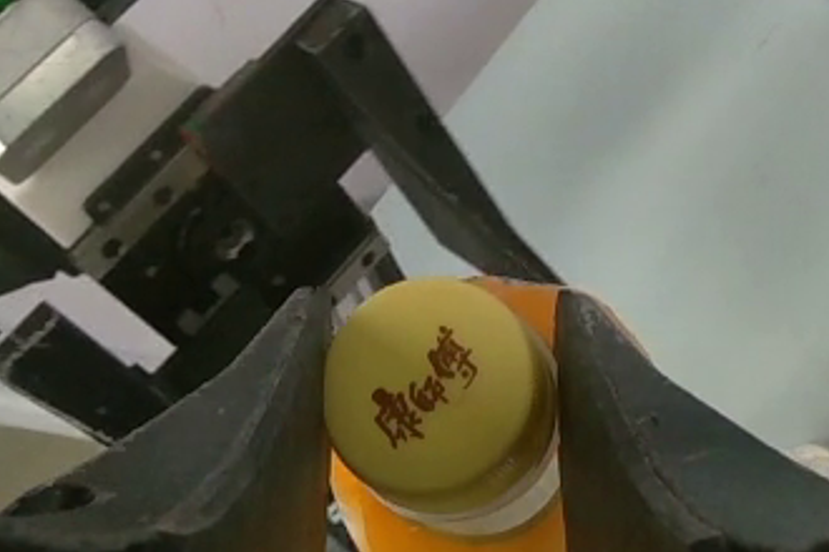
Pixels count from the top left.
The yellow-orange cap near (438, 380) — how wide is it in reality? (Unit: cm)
Best guess: 3.2 centimetres.
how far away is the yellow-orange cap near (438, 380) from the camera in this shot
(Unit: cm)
Roughly 13.0 centimetres from the viewpoint.
